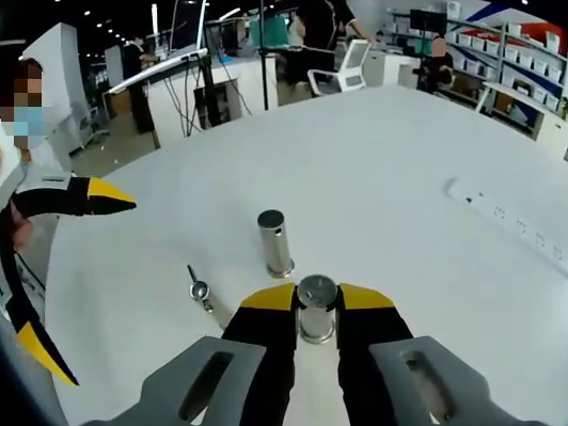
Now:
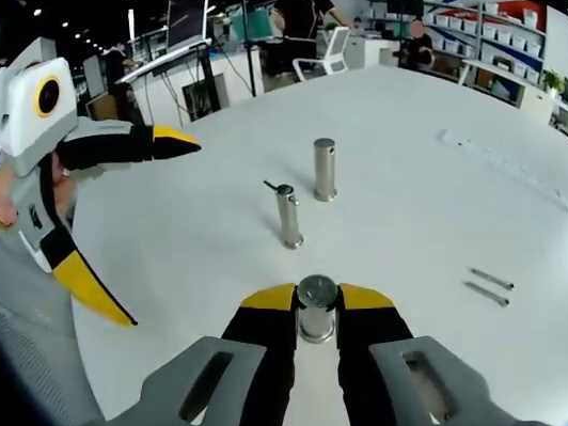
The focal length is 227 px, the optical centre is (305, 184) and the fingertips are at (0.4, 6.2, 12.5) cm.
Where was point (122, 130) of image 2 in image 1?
[61, 185]
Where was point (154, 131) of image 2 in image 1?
[89, 188]
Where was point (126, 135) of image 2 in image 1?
[64, 190]
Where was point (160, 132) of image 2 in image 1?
[95, 190]
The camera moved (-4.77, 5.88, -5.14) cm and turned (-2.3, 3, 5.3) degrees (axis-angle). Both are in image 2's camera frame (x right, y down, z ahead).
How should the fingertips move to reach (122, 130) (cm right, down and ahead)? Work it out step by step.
In image 1: (61, 185)
Lens distortion: too large to triangulate
Estimated depth ≈ 14.0 cm
Right of the camera ≈ -15.4 cm
Down from the camera ≈ -4.5 cm
From the fingertips = (right, down, depth) - fingertips = (-15.4, -4.5, 14.0) - (0.4, 6.2, 12.5) = (-15.8, -10.7, 1.5) cm
Between the fingers? no
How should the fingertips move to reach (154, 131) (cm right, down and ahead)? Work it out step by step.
In image 1: (89, 188)
Lens distortion: too large to triangulate
Estimated depth ≈ 15.8 cm
Right of the camera ≈ -12.8 cm
Down from the camera ≈ -4.5 cm
From the fingertips = (right, down, depth) - fingertips = (-12.8, -4.5, 15.8) - (0.4, 6.2, 12.5) = (-13.2, -10.7, 3.3) cm
Between the fingers? no
